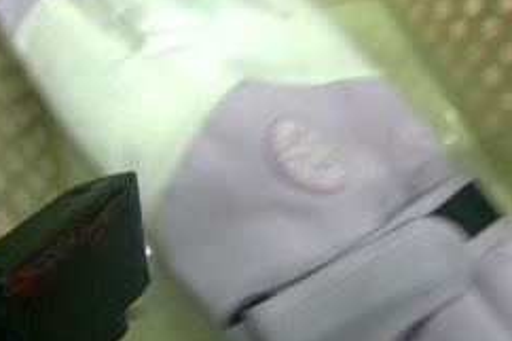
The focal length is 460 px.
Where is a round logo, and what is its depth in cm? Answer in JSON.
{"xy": [307, 155], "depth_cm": 14.6}
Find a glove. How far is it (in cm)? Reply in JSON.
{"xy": [405, 320], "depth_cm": 13.2}
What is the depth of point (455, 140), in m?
0.240
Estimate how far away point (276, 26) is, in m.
0.171
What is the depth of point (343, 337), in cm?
12.5
